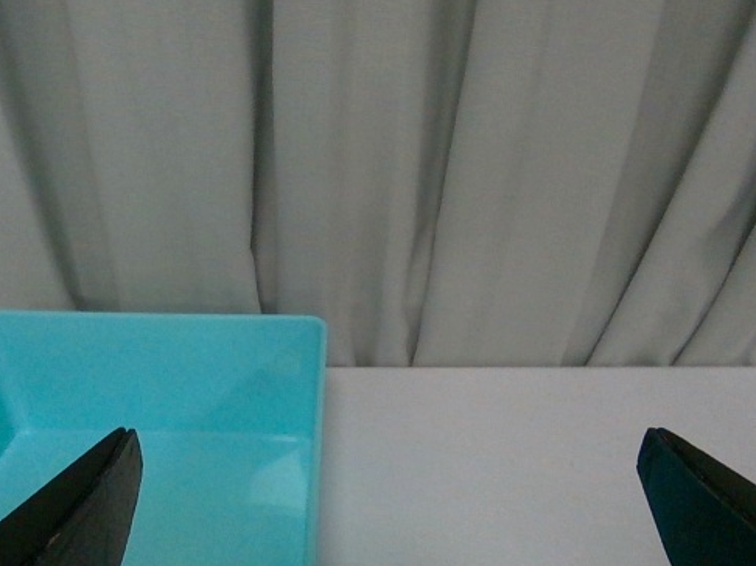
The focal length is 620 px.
Along the gripper's pointing direction, the turquoise bin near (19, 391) lies ahead of the fingertips by 0.277 m.
Aligning the TCP with the turquoise bin requires a shift to the left.
